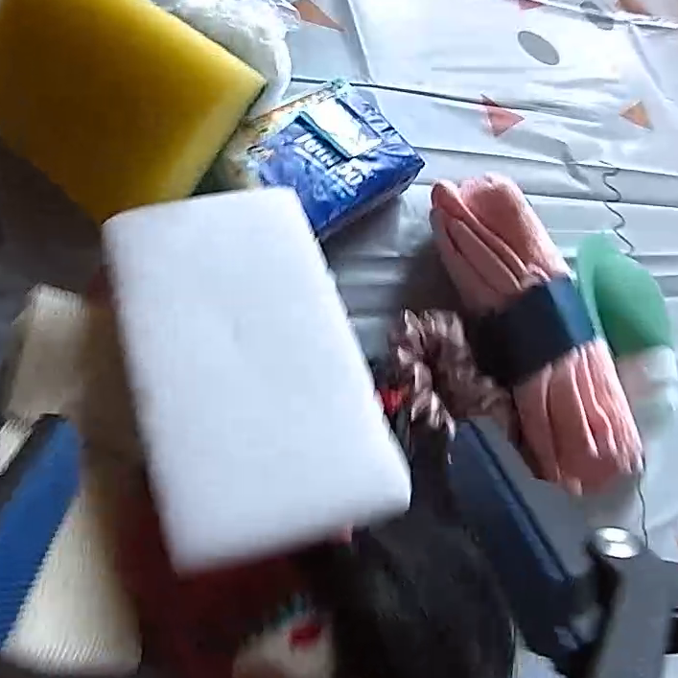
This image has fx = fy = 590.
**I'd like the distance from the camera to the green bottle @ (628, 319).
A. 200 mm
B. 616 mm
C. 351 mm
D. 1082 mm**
A

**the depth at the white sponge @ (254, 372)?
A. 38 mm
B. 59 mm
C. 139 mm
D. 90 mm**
C

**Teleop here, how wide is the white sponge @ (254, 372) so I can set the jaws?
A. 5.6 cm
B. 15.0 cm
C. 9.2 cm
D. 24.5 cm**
A

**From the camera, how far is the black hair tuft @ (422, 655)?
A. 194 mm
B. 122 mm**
B

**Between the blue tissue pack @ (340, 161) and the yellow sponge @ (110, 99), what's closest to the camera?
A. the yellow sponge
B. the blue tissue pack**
A

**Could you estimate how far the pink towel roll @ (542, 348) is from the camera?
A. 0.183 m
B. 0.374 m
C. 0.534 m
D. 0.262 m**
A

